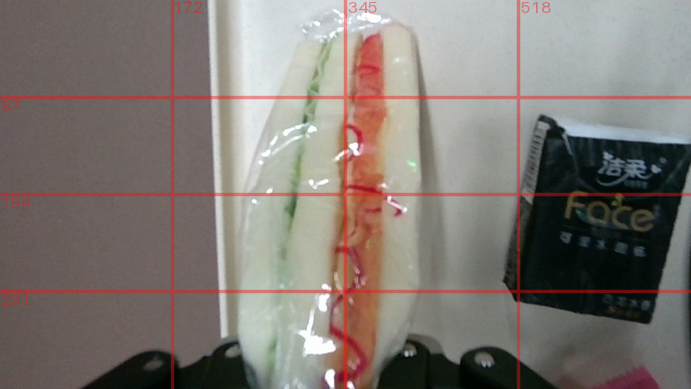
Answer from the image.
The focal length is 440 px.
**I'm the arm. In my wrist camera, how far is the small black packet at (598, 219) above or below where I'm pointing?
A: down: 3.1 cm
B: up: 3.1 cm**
B

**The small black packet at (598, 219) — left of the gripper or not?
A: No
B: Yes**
A

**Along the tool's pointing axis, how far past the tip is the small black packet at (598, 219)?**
0.8 cm.

